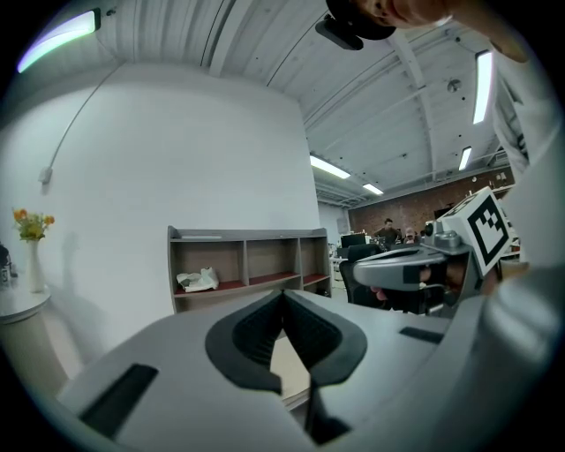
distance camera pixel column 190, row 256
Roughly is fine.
55 centimeters

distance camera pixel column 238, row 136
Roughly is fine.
78 centimeters

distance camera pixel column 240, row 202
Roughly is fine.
73 centimeters

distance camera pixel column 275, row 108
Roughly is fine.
103 centimeters

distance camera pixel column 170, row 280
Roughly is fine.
39 centimeters

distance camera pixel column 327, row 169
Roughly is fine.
216 centimeters

